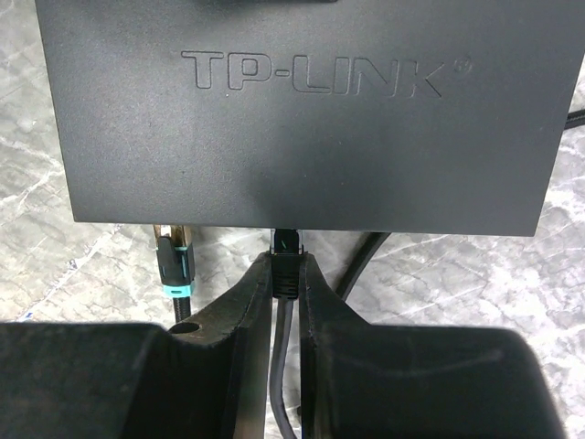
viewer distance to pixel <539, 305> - 17.4 cm
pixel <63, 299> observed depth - 16.5 cm
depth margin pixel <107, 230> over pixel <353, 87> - 4.3 cm
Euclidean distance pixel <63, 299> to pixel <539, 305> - 22.7 cm
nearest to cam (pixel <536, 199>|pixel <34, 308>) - pixel <536, 199>
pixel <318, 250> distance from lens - 15.9 cm
